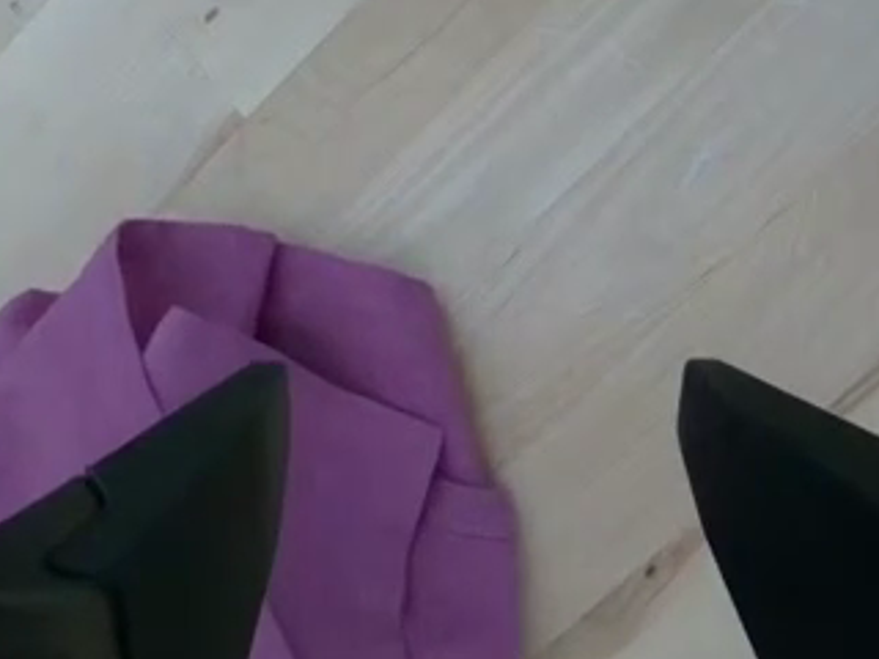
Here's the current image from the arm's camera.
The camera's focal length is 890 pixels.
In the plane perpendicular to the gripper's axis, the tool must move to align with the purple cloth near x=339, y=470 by three centimetres to the left and nine centimetres down.
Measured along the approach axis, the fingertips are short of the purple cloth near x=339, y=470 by twelve centimetres.
